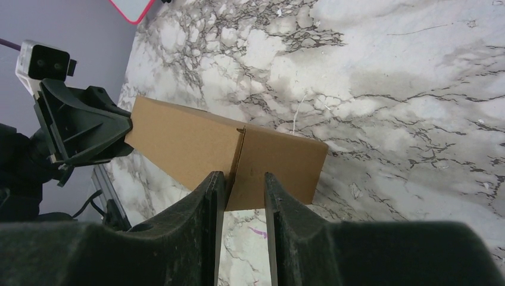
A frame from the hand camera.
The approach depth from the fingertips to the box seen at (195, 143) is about 3.3 centimeters.
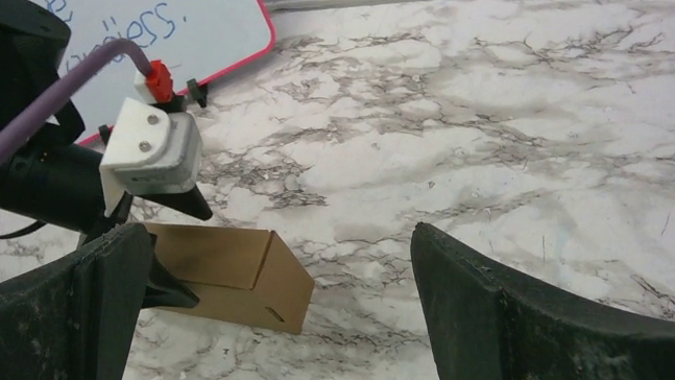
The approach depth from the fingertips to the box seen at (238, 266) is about 8.5 centimeters.
